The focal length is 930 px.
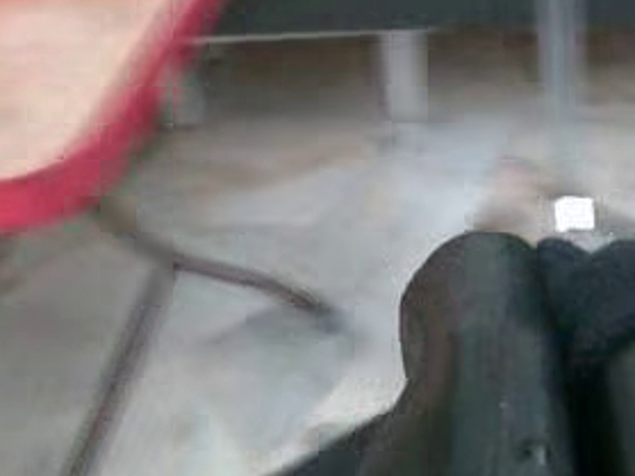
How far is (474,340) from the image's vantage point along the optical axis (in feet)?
0.242

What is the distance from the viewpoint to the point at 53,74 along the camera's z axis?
0.322 meters

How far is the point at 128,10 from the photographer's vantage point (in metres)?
0.358

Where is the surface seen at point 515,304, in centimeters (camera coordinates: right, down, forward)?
(1.7, 0.6, 7.8)

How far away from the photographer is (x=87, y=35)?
1.130ft

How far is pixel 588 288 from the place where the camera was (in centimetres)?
8.0

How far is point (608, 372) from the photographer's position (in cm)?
7.2

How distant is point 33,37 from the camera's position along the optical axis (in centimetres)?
34.6

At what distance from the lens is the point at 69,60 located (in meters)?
0.329

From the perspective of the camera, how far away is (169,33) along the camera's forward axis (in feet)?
1.140
